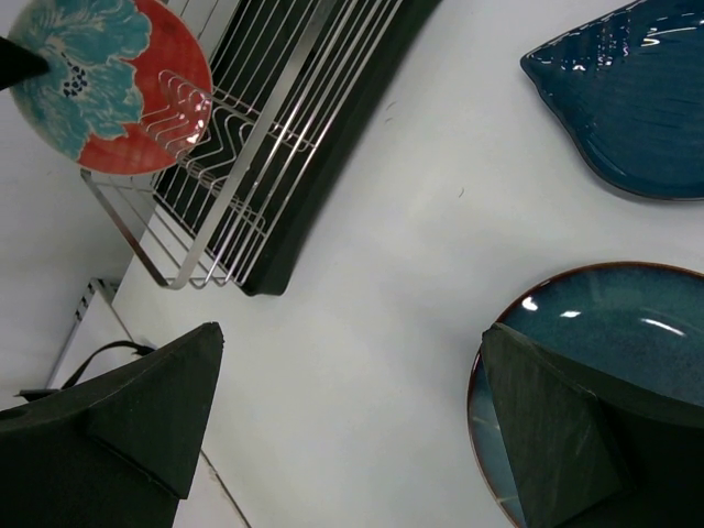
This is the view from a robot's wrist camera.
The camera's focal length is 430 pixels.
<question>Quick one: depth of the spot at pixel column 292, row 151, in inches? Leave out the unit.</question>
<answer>16.7</answer>
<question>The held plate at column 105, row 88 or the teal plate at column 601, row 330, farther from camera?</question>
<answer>held plate</answer>
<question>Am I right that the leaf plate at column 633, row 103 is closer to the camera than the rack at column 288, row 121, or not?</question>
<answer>Yes</answer>
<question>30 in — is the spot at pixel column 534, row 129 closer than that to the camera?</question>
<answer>Yes</answer>
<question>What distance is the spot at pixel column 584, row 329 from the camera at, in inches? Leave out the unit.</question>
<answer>12.5</answer>
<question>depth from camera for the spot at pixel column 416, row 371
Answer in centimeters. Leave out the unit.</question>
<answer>39.9</answer>
